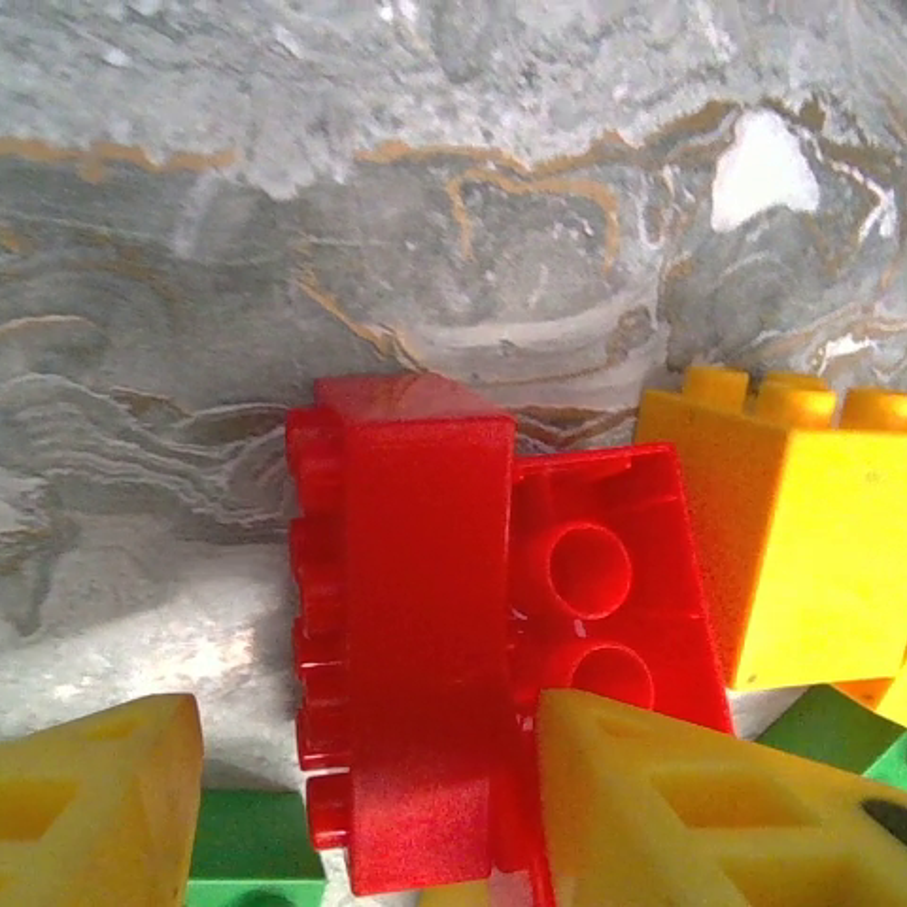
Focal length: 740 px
Does the direction the gripper faces take it within 0.024m of the green brick at [254, 855]?
No
would 0.05m of forward travel leave the gripper short of the smooth yellow-orange brick at [817, 511]
No
hand lined up w/ the red lego at [471, 577] to within 0.01m?
No
Does the extended centerline of the gripper come within 0.029m of the smooth yellow-orange brick at [817, 511]?
No
How far ahead of your fingertips is the green brick at [254, 855], counting only the way the gripper faces? I need it in m.
0.005m
